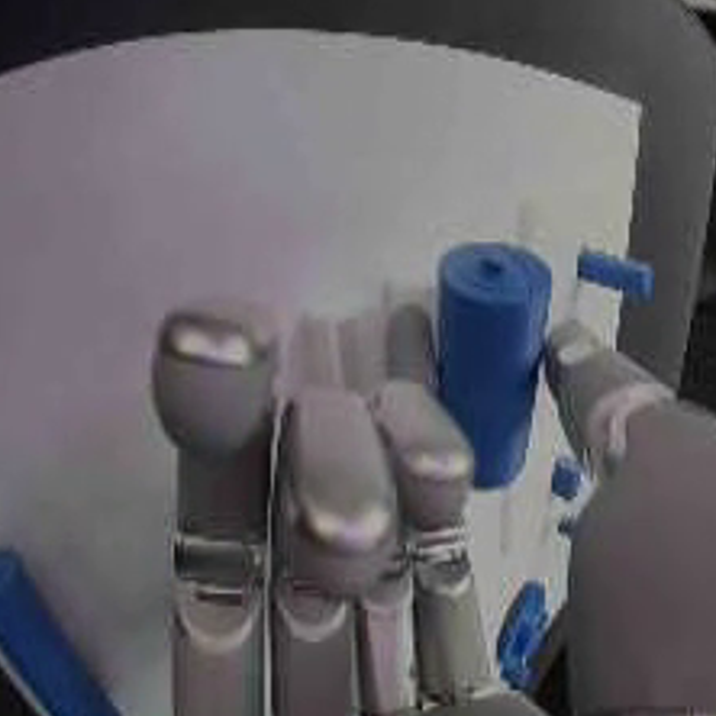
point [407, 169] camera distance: 0.138 m
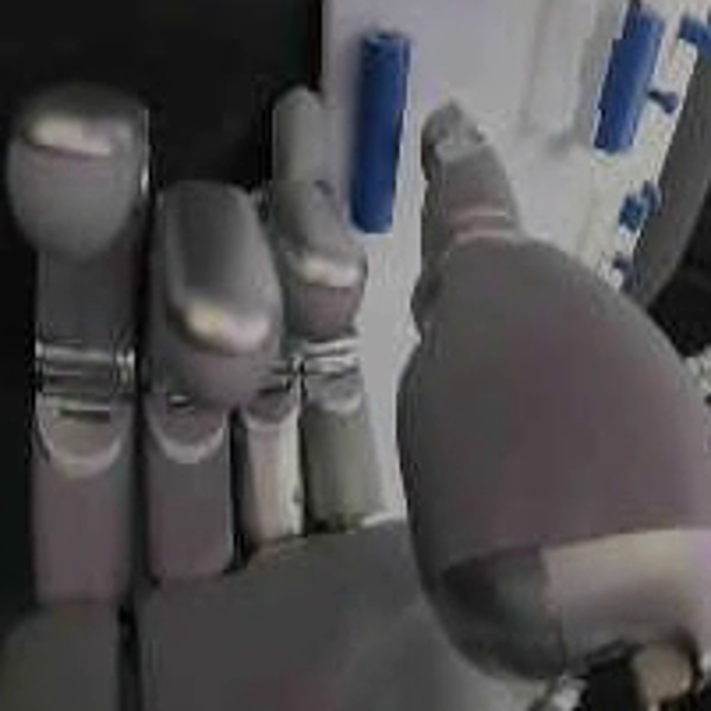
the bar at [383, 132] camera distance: 0.125 m
